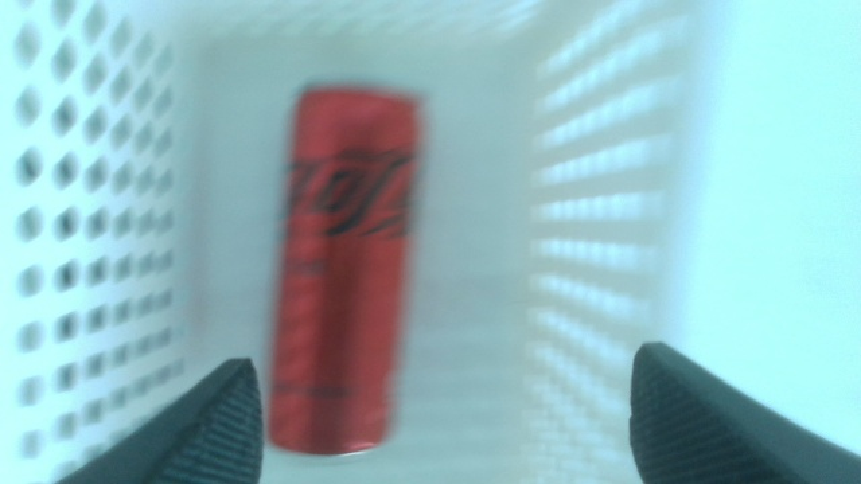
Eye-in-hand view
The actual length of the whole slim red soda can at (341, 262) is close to 5.0 in.
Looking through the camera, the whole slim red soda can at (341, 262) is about 8.4 in away.
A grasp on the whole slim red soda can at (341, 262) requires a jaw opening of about 1.8 in.
